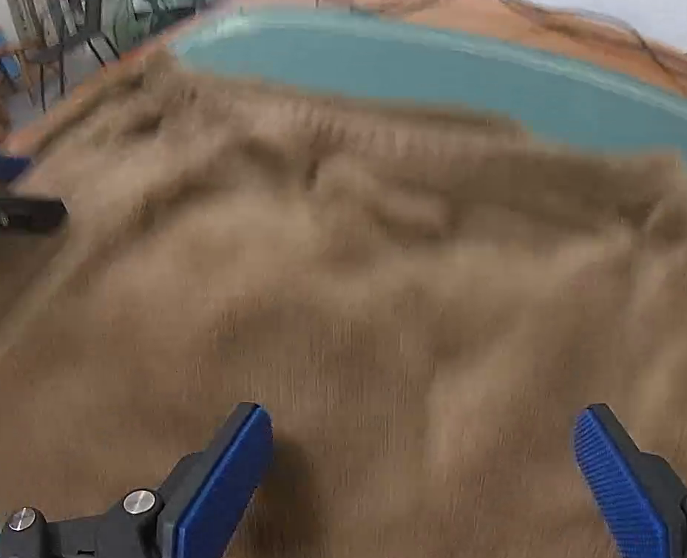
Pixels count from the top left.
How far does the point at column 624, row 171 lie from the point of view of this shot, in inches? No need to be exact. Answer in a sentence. Seen from the camera, the point at column 624, row 171 lies at a depth of 6 inches.
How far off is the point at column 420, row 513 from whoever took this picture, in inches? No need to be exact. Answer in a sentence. From the look of it, the point at column 420, row 513 is 4 inches from the camera.
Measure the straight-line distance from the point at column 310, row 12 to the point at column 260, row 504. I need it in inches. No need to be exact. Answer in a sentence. The actual distance between the point at column 310, row 12 and the point at column 260, row 504 is close to 16 inches.
